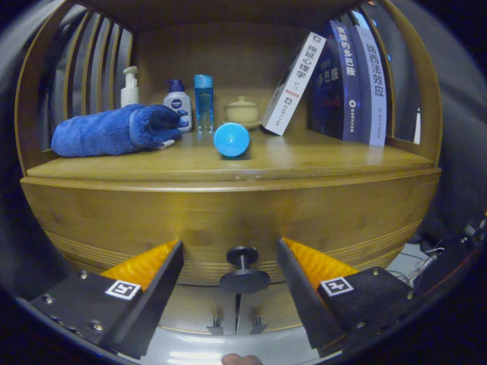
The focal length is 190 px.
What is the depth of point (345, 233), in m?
0.145
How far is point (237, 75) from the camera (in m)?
0.425
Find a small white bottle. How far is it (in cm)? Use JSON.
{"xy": [178, 103], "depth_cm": 37.6}
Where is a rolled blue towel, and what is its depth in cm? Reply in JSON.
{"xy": [111, 131], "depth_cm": 17.3}
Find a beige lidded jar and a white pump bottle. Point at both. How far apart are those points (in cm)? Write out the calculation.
Beige lidded jar: at (241, 110), depth: about 35.5 cm
White pump bottle: at (130, 87), depth: about 32.8 cm
Gap across the image: about 24.7 cm
Depth gap = 35.5 - 32.8 = 2.7 cm
Distance = sqrt(gap across the image^2 + depth gap^2) = sqrt(24.7^2 + 2.7^2) = 24.8 cm
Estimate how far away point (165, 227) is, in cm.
13.7
